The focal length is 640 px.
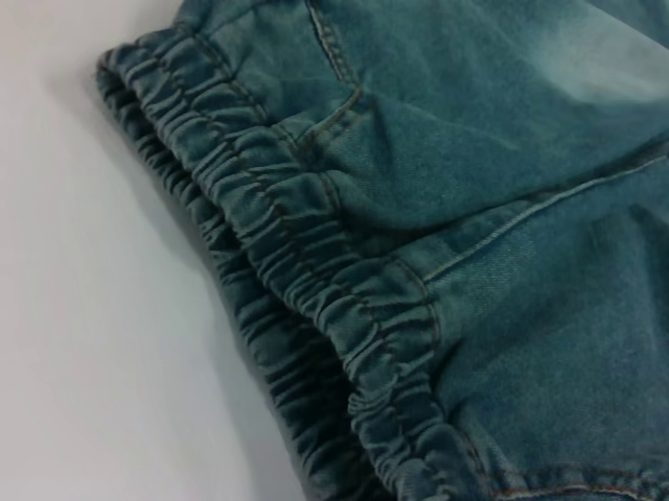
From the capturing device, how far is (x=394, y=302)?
21.2cm

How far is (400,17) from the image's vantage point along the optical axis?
0.305 m

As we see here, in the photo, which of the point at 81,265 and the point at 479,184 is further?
the point at 479,184

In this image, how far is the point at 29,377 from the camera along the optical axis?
18.1 centimetres

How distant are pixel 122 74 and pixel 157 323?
0.301 ft

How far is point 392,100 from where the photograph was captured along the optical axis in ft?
0.884

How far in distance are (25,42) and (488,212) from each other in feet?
0.616

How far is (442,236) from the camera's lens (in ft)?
0.794

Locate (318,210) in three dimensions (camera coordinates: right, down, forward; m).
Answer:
(-0.003, -0.015, 0.224)

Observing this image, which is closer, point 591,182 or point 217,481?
point 217,481

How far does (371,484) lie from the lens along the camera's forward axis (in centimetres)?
20.1

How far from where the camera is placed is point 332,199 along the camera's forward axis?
228mm

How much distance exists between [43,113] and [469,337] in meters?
0.171

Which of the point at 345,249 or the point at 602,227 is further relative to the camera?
the point at 602,227

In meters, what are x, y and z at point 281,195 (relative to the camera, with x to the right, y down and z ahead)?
(-0.016, -0.020, 0.220)

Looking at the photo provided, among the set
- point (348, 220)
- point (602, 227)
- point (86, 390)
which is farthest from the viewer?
point (602, 227)

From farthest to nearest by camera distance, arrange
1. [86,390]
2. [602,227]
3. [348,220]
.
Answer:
[602,227]
[348,220]
[86,390]

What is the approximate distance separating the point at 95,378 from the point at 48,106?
0.102 m

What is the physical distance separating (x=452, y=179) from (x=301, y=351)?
0.321 ft

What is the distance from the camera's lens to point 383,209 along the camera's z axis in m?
0.237

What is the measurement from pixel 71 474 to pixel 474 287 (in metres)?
0.143

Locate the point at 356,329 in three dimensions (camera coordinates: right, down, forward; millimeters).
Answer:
(9, 24, 202)

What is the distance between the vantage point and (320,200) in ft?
0.740
